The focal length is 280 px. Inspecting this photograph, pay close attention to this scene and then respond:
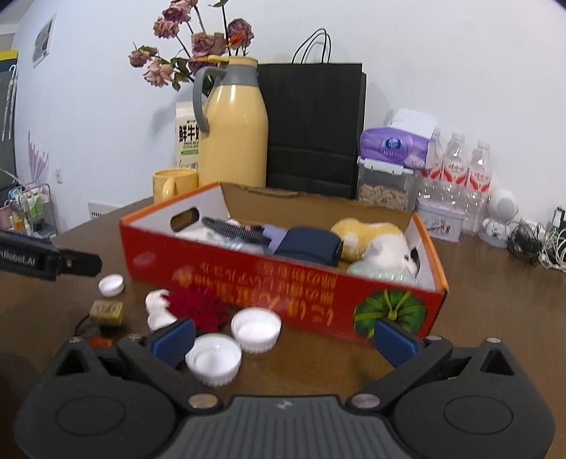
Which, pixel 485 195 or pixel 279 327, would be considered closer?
pixel 279 327

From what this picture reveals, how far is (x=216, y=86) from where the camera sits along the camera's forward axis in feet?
1.540

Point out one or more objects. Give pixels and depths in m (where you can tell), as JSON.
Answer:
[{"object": "plush toy", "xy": [370, 235]}, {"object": "red flower", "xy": [195, 306], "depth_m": 0.209}, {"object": "dark pouch", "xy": [308, 245], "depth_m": 0.308}]

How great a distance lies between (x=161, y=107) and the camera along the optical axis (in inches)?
32.22

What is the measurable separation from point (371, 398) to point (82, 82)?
155.4 centimetres

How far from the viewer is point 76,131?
1050 millimetres

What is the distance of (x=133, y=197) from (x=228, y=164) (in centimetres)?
70.0

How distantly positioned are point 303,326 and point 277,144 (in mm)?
464

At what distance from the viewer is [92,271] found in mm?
173

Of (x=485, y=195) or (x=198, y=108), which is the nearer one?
(x=198, y=108)

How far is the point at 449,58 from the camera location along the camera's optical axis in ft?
1.534

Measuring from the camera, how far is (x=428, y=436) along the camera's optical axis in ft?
0.121

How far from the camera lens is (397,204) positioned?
1.661 feet

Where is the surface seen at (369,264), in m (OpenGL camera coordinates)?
(0.083, -0.033, -0.255)

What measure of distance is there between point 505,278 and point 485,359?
17.01 inches

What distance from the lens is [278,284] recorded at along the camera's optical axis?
221mm

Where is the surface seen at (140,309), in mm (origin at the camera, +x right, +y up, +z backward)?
(-144, -78, -242)

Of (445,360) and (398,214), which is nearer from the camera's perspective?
(445,360)
